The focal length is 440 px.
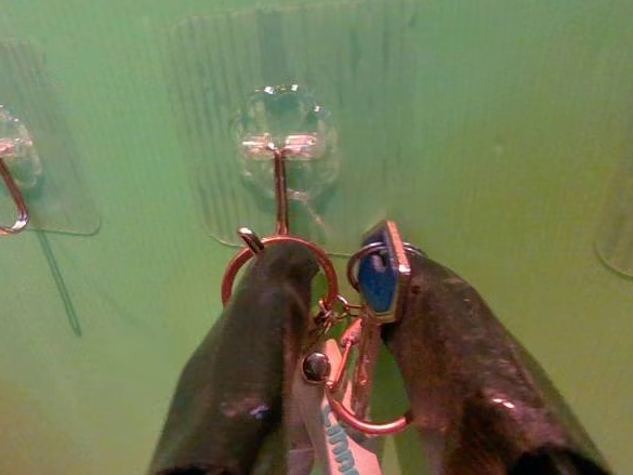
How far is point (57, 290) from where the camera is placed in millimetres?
150

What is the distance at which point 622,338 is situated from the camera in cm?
9.4

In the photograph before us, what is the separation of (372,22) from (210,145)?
46 mm

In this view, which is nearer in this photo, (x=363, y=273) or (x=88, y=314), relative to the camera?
(x=363, y=273)

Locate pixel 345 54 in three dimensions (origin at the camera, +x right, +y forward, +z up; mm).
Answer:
(6, 83, 35)

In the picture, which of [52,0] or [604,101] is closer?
[604,101]

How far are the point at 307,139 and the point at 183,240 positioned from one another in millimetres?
48

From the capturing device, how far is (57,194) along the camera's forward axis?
12.5cm

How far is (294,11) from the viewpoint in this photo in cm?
8.2

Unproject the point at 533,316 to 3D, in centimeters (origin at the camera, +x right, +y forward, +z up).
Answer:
(4.8, 9.6, -1.7)

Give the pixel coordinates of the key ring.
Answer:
(331, 272)

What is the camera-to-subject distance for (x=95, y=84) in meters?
0.10

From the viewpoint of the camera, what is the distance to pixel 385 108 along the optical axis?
0.09m

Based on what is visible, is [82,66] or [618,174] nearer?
[618,174]

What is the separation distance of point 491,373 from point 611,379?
0.187 feet

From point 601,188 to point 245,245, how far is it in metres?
0.08

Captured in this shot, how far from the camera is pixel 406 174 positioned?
0.09 meters

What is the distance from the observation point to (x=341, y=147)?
9.3 centimetres
